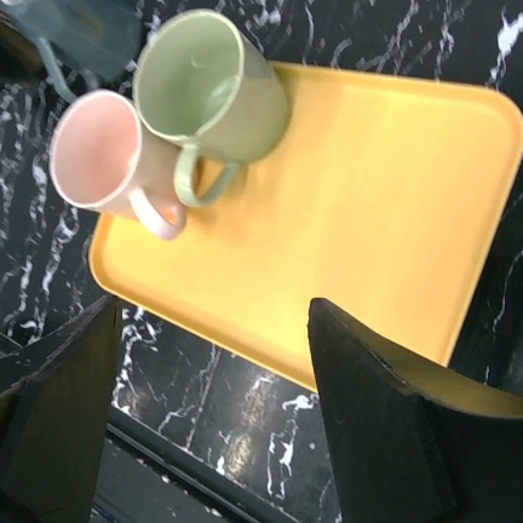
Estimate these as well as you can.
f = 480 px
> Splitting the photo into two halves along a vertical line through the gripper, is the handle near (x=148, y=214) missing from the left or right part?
Right
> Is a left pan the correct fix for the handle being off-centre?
Yes
